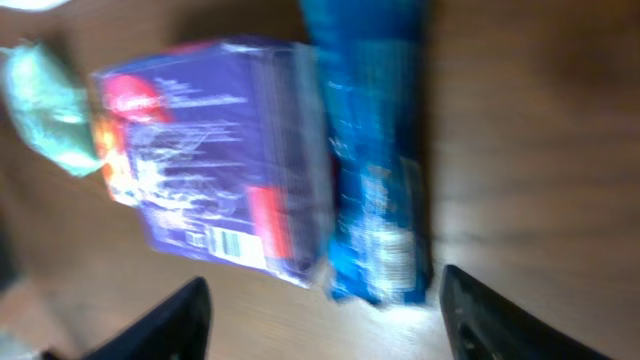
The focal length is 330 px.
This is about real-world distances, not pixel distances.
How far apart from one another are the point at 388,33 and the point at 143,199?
168mm

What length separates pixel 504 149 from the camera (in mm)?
145

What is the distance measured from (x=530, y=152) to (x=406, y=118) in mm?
57

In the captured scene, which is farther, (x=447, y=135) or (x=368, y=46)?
(x=447, y=135)

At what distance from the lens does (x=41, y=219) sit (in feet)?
1.506

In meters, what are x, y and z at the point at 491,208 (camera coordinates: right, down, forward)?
(0.084, 0.014, 0.156)

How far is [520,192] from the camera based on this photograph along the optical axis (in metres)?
0.148

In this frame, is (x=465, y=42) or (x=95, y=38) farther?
(x=95, y=38)

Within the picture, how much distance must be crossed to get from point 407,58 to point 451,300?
0.092 metres

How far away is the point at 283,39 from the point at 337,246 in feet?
0.388

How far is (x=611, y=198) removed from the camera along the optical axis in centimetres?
13.2

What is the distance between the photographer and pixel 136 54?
245mm

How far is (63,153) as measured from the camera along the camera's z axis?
295 mm

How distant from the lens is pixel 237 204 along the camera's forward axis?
0.529ft

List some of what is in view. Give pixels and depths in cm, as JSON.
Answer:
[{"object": "blue packet", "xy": [375, 150], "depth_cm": 13.5}]

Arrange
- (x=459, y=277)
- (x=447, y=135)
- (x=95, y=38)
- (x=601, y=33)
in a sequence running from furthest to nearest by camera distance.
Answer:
(x=95, y=38) > (x=447, y=135) > (x=601, y=33) > (x=459, y=277)

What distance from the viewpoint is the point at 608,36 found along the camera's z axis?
0.117 meters

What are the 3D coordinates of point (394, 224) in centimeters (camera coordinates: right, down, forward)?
(3.4, 2.0, 14.4)
